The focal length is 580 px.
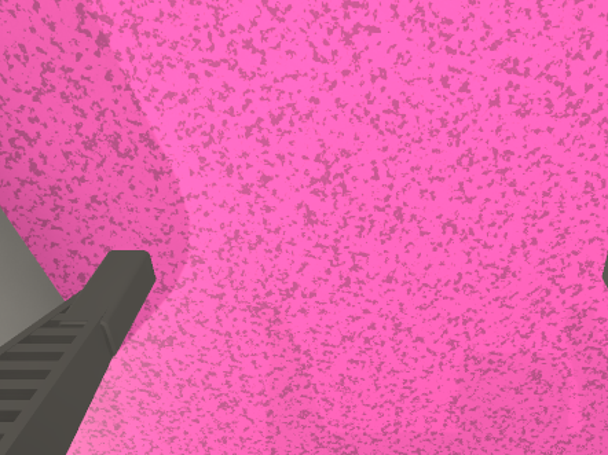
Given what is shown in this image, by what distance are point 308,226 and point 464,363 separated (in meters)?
0.091

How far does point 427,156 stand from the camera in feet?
0.635

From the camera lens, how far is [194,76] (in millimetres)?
188

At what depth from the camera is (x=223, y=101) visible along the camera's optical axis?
0.191m

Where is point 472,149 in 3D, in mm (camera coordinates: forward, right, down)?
(190, 57, -27)

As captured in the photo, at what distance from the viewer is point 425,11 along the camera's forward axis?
170 mm

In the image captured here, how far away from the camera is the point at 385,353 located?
23.9 cm

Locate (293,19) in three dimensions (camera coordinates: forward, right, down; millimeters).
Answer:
(176, -3, -63)

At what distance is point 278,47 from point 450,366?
0.147 meters

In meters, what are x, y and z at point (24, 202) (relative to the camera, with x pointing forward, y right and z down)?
(0.219, -0.100, -0.009)

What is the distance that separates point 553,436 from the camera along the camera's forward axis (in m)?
0.255

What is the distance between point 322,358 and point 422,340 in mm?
43

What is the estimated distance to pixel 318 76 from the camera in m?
0.184

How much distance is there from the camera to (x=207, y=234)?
0.218 metres

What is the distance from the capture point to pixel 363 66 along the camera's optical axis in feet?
0.593
